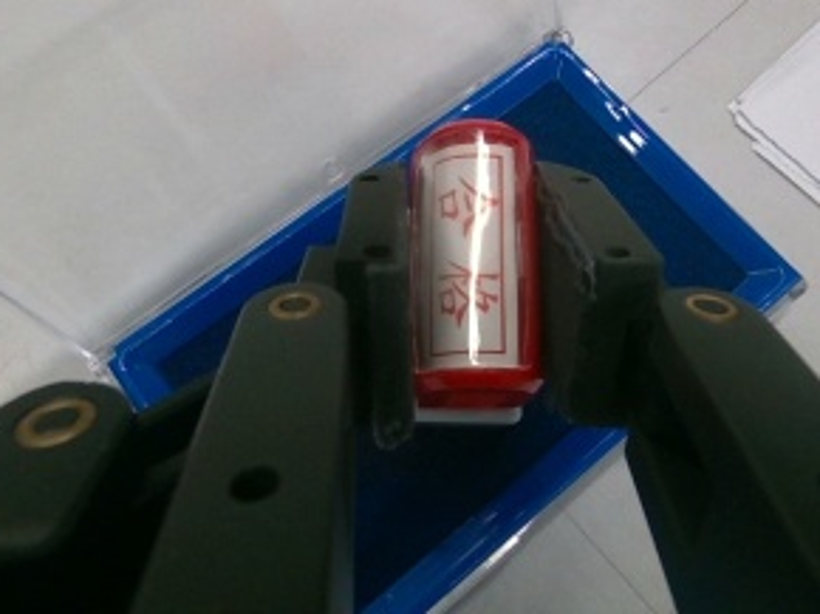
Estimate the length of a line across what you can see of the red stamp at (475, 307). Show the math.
True size ~ 5.0 cm
Edge pixels: (475, 120), (475, 411)
Apparent size = 411 - 120 = 291 px
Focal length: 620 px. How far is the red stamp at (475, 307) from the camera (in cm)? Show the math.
Distance = focal length * true size / apparent size = 620 * 5.0 / 291 = 10.7 cm
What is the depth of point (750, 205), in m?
0.16
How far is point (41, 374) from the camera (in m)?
0.15
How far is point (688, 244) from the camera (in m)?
0.14
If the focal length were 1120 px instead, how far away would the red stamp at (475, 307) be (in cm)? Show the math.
Distance = focal length * true size / apparent size = 1120 * 5.0 / 291 = 19.2 cm
